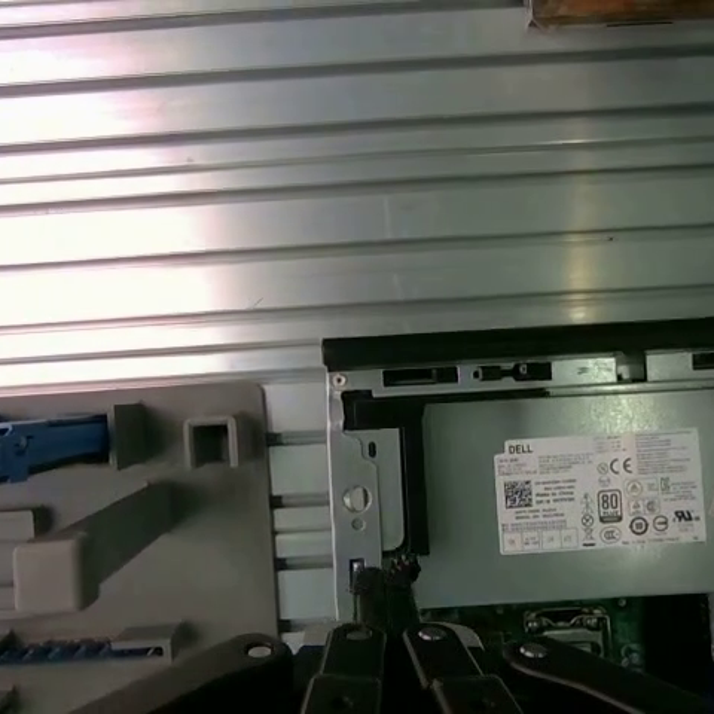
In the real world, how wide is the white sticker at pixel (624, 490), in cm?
I'd estimate 4.1 cm.
